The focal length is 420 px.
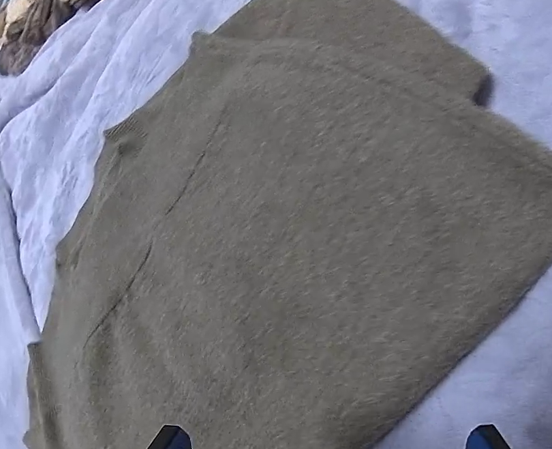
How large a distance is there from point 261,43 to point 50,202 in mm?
283

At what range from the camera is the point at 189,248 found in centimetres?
24.9

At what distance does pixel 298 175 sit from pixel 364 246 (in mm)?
56

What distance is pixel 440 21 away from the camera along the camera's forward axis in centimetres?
20.4

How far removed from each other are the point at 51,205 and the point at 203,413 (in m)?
0.304

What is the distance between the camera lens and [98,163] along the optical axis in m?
0.344

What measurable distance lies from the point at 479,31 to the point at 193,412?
0.258m

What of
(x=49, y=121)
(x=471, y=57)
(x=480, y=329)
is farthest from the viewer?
(x=49, y=121)

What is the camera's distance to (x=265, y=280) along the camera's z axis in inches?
8.38

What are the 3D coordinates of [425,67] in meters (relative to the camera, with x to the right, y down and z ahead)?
(0.072, -0.084, 0.198)

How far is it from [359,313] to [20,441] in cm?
39.1

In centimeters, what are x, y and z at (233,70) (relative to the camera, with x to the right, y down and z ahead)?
(-3.0, -10.5, 27.2)

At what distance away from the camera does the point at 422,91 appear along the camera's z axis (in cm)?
19.3

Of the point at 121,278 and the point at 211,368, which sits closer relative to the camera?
the point at 211,368

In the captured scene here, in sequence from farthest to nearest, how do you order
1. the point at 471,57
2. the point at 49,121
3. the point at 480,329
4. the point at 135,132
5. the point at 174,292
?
the point at 49,121 > the point at 135,132 > the point at 174,292 > the point at 471,57 > the point at 480,329

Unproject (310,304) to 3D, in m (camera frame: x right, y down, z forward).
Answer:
(0.016, 0.037, 0.194)

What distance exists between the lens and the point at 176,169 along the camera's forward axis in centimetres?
27.5

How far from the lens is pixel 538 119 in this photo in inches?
6.33

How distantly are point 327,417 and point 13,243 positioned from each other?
1.503ft

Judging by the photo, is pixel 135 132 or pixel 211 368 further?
pixel 135 132

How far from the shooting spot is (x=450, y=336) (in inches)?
6.03

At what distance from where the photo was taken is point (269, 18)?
269 mm

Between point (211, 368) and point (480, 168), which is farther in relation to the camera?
point (211, 368)
